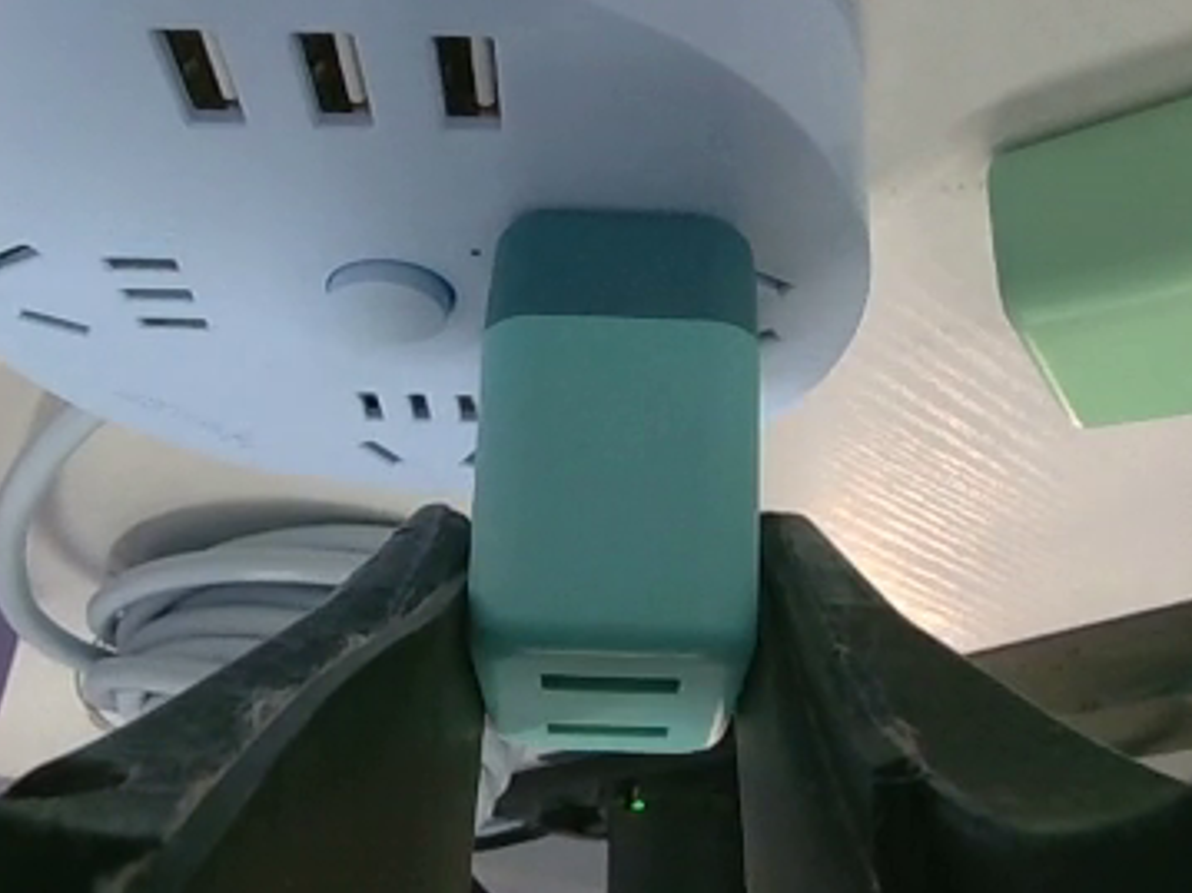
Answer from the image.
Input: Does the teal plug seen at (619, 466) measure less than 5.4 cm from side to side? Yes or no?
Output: yes
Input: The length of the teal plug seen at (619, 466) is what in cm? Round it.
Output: 5
